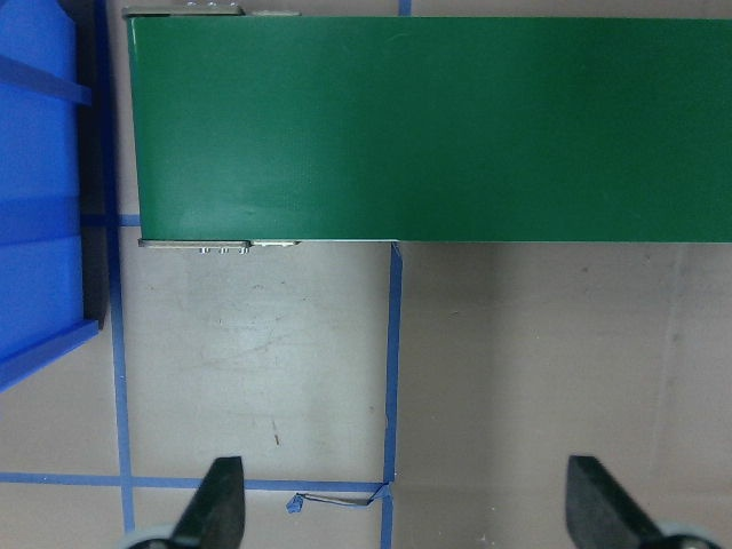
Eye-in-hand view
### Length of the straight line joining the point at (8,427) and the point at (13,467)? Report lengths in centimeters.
4.1 centimeters

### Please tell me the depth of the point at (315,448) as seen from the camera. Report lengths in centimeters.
49.5 centimeters

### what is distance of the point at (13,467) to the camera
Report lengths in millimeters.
500 millimeters

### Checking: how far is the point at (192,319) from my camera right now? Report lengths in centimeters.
47.0 centimeters

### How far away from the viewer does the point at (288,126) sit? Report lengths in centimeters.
37.6 centimeters

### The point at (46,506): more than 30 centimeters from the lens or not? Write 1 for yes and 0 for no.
1

